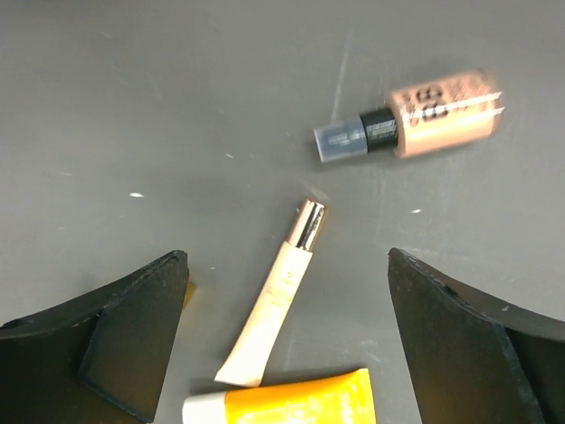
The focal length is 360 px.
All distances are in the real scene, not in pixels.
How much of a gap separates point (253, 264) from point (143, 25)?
0.170 metres

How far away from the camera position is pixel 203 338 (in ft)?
0.761

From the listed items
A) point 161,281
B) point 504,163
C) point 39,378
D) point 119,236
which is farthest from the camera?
point 119,236

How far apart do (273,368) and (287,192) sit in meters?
0.113

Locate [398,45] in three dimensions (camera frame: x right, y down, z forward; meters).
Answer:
(0.070, -0.100, 0.212)

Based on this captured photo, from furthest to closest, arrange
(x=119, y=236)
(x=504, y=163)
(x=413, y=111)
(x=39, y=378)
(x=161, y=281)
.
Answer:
1. (x=119, y=236)
2. (x=504, y=163)
3. (x=413, y=111)
4. (x=161, y=281)
5. (x=39, y=378)

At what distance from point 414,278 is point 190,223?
0.505ft

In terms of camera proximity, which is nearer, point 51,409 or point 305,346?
point 51,409

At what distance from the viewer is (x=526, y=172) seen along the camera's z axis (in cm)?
20.7

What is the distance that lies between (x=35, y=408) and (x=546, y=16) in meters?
0.283

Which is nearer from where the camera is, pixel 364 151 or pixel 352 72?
pixel 364 151

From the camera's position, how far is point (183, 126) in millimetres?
229

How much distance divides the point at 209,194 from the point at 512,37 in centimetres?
20.4

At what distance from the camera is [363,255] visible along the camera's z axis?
21.9 cm

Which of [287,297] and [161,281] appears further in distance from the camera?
[287,297]

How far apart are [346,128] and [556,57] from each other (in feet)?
0.432

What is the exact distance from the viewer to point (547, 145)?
0.205 m

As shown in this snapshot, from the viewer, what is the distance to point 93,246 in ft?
0.781

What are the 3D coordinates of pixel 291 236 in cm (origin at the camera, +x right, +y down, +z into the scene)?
(0.5, 1.4, 21.3)

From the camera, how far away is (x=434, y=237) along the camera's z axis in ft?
0.703

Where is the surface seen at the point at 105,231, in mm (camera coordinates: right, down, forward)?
(-119, 13, 237)

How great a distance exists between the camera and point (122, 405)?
9.3 centimetres

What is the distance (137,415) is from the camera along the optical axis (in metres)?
0.102
